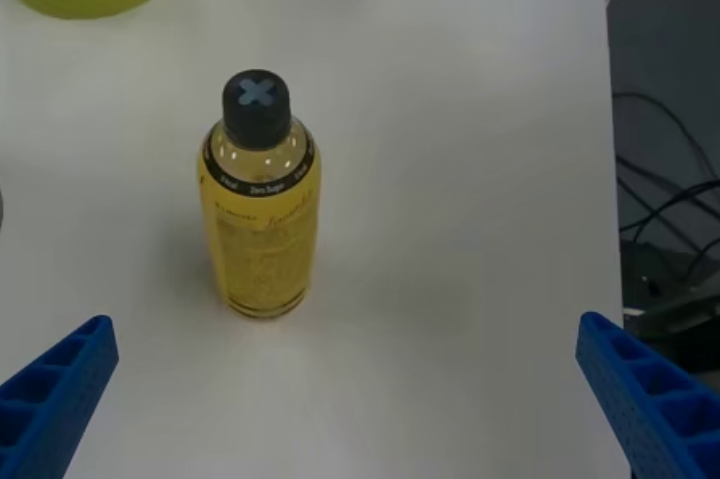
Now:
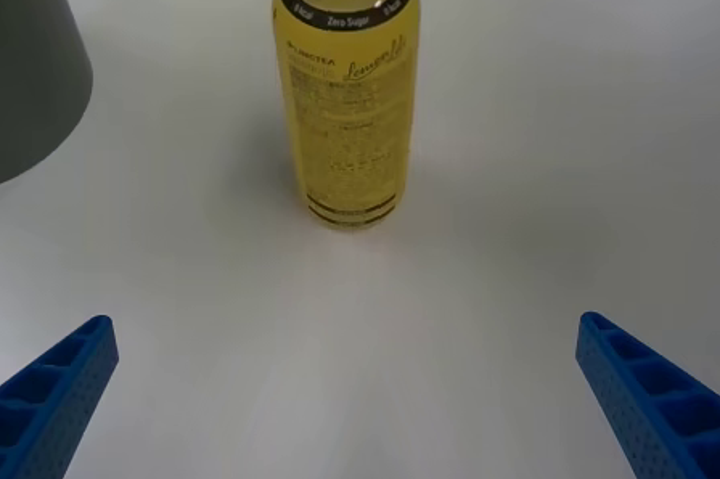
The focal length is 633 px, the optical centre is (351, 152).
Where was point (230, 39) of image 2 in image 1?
[133, 146]
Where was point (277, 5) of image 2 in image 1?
[204, 173]
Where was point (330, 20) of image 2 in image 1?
[252, 189]
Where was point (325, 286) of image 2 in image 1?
[253, 376]
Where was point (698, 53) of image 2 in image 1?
[535, 125]
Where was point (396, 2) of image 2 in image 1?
[303, 167]
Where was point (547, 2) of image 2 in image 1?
[411, 87]
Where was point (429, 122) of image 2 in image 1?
[325, 211]
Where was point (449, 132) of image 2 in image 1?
[342, 218]
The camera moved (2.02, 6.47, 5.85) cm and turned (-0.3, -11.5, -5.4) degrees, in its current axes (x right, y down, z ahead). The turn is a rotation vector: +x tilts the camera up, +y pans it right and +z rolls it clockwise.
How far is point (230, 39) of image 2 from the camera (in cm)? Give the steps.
Match in image 1: (133, 146)
Lens distortion: small
With the camera's turn undone = (133, 146) rotated by (0.3, 11.5, 5.4) degrees = (269, 129)
Shift in y = 129 - 39 = 90 px
Pixels from centre = 129 - 152 = -23 px
Depth = (focal length * move down - pixels from centre * move ahead) / shift = (633 * 6.47 - (-23) * 5.85) / 90 = (4095.51 - (-134.55)) / 90 = 4230.06 / 90 = 47.0 cm
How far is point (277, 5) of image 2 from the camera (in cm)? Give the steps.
Match in image 1: (204, 173)
Lens distortion: small
With the camera's turn undone = (204, 173) rotated by (0.3, 11.5, 5.4) degrees = (332, 162)
Shift in y = 162 - 5 = 157 px
Pixels from centre = 162 - 152 = 10 px
Depth = (focal length * move down - pixels from centre * move ahead) / shift = (633 * 6.47 - 10 * 5.85) / 157 = (4095.51 - 58.5) / 157 = 4037.01 / 157 = 25.7 cm
